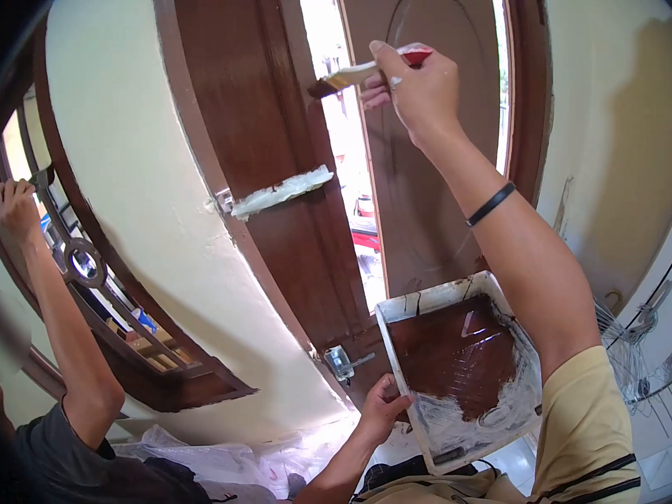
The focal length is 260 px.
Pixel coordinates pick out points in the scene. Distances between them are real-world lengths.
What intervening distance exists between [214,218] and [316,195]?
18.3cm

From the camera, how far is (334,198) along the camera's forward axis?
0.418 metres

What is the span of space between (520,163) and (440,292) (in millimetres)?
426

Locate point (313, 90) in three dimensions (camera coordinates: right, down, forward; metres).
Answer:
(-0.032, -0.201, 0.276)

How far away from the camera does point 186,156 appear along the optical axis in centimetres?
33.2

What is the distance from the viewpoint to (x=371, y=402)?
36.7cm

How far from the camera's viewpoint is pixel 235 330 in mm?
577

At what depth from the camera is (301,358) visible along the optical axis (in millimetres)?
726

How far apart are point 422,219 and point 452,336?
27.6 cm

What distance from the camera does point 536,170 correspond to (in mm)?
577

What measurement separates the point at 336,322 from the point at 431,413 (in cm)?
31.3

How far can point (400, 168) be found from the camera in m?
0.442

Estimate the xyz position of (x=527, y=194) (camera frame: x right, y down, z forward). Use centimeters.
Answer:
(58.4, -18.1, 62.2)

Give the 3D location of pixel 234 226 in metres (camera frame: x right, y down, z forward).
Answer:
(-0.181, -0.045, 0.436)

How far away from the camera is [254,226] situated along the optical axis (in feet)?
1.264

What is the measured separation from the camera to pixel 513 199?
177 millimetres
